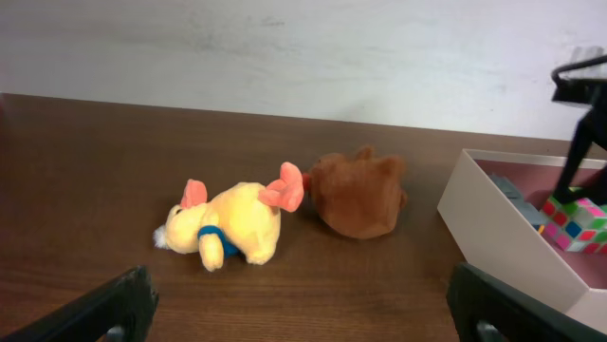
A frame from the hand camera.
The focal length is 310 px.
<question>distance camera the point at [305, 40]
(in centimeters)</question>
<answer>Approx. 56.0 cm</answer>
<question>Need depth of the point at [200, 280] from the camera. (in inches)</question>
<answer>Approx. 11.3 in</answer>
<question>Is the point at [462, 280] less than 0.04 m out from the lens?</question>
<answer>No</answer>
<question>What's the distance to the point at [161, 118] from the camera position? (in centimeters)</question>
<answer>Approx. 57.3 cm</answer>
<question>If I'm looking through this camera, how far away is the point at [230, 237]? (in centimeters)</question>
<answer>Approx. 28.4 cm</answer>
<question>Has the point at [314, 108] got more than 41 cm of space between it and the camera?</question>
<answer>Yes</answer>
